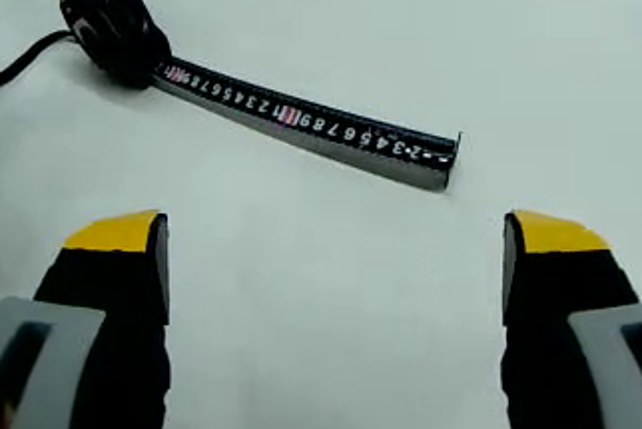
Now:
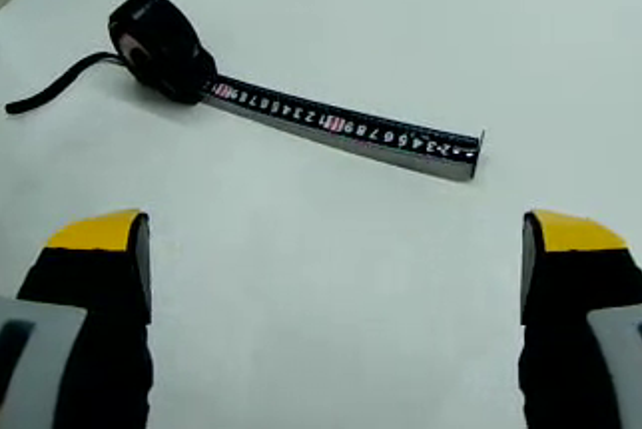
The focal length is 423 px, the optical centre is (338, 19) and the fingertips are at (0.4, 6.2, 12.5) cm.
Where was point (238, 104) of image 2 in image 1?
[189, 90]
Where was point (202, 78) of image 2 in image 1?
[154, 60]
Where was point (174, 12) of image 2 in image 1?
out of view
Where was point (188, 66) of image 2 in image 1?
[139, 46]
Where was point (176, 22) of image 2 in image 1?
out of view
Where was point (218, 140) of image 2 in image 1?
[174, 130]
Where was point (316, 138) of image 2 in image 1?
[269, 132]
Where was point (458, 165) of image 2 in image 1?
[428, 171]
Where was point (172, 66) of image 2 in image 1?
[122, 46]
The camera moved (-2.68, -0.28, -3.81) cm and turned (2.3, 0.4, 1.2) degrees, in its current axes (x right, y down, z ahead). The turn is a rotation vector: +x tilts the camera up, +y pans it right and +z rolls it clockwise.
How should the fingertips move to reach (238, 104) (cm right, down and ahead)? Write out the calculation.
Match in image 1: (189, 90)
Lens distortion: small
Corrected for the turn = (189, 90) rotated by (-2.3, -0.4, -1.2) degrees = (186, 111)
Parallax in x = 186 − 238 = -52 px
Pixels from centre = 186 − 338 = -152 px
Depth = (focal length × move right − pixels from centre × move ahead) / parallax = (423 × (-2.68) − (-152) × (-3.81)) / (-52) = (-1133.64 − 579.12) / (-52) = -1712.76 / (-52) = 32.9 cm
Right of the camera ≈ -8.1 cm
Down from the camera ≈ 6.8 cm
Offset = (right, down, depth) − fingertips = (-8.1, 6.8, 32.9) − (0.4, 6.2, 12.5) = (-8.5, 0.6, 20.4) cm
Between the fingers? no
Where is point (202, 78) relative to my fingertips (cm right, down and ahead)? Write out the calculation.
Match in image 1: (154, 60)
Lens distortion: too large to triangulate
Depth ≈ 33.2 cm
Right of the camera ≈ -11.2 cm
Down from the camera ≈ 4.8 cm
Offset = (right, down, depth) − fingertips = (-11.2, 4.8, 33.2) − (0.4, 6.2, 12.5) = (-11.6, -1.4, 20.7) cm
Between the fingers? no
